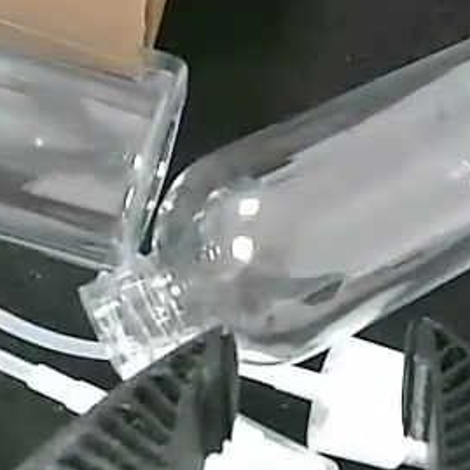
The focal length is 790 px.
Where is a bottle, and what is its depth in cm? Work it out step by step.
Pixel: (331, 217)
Opposite edges: (316, 106), (413, 300)
Apparent span = √((413 - 316)² + (300 - 106)²) = 217 px
Physical span ≈ 4.2 cm
Depth = focal length · physical span / apparent span = 790 · 4.2 / 217 = 15.3 cm
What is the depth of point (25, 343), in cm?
15.6
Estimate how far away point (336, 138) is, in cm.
14.7
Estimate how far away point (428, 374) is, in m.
0.12
